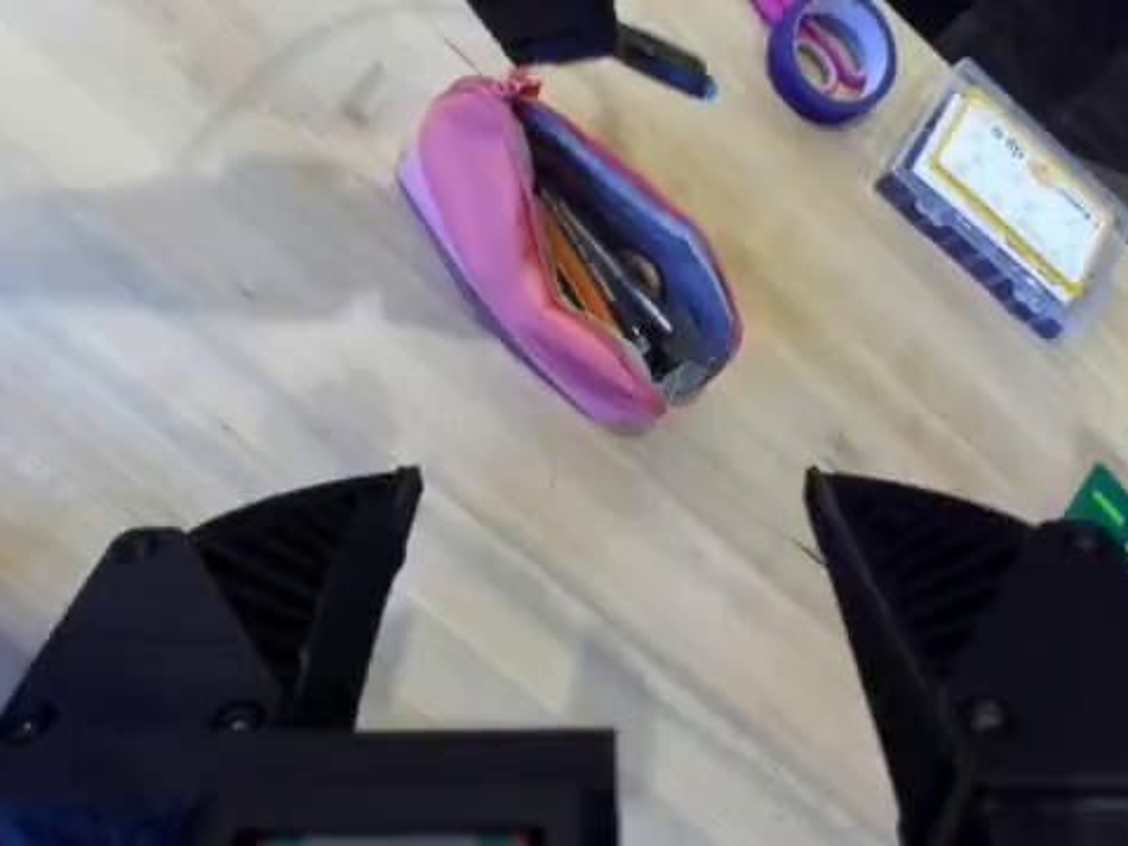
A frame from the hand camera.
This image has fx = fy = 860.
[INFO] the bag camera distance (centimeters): 51.5
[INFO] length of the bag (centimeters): 22.5
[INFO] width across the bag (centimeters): 12.0
